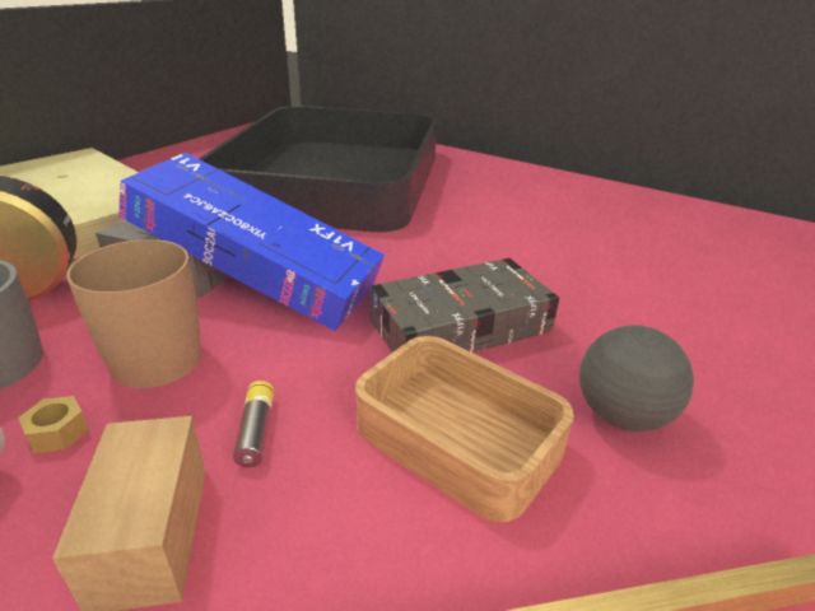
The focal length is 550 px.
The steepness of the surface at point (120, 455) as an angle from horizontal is 0 degrees.
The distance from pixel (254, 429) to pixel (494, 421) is 13 cm.
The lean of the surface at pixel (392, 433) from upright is 0 degrees.
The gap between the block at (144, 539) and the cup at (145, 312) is 6 cm.
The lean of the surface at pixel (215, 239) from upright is 1 degree.
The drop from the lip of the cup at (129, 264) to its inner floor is 6 cm.
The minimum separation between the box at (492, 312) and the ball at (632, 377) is 5 cm.
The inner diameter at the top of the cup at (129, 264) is 6 cm.
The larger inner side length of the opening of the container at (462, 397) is 9 cm.
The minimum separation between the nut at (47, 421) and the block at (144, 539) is 4 cm.
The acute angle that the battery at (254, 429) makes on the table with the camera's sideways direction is 85 degrees.
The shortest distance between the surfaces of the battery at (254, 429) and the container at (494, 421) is 5 cm.
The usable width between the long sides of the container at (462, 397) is 6 cm.
